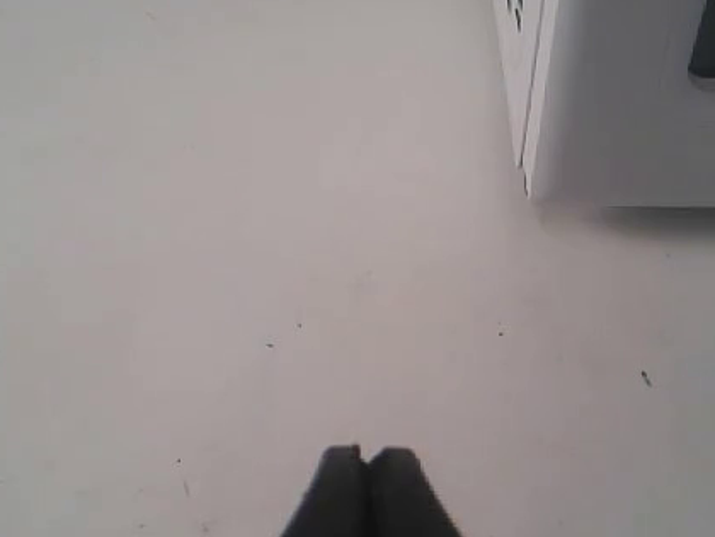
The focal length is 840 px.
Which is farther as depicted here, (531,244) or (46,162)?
(46,162)

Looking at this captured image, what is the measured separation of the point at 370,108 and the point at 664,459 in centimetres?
24.7

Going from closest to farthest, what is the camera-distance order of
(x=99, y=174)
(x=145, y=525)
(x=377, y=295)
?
(x=145, y=525) → (x=377, y=295) → (x=99, y=174)

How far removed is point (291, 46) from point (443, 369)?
27.1 centimetres

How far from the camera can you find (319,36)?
514mm

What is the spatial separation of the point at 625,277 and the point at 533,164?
5.9 cm

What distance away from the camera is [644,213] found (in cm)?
36.9

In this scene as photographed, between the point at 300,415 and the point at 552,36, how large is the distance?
0.520ft

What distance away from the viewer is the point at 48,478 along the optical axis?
26.9 centimetres

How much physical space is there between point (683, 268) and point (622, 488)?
118 mm

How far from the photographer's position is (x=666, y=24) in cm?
28.6

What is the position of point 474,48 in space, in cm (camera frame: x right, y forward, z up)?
(6.8, 49.6, 12.9)

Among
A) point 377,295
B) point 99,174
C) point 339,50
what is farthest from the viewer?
point 339,50

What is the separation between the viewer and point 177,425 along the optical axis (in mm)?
286

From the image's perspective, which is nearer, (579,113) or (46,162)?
(579,113)

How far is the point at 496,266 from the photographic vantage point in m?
0.348

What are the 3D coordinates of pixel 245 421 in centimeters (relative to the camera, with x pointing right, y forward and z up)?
(-3.8, 28.6, -5.3)

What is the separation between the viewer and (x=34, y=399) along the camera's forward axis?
0.296 m

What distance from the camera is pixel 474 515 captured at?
256mm

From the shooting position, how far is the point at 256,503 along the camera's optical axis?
26.0 centimetres

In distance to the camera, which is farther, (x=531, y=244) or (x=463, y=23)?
(x=463, y=23)

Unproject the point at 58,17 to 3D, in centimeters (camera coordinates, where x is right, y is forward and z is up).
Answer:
(-19.1, 54.3, 16.0)

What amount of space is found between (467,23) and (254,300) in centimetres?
27.2
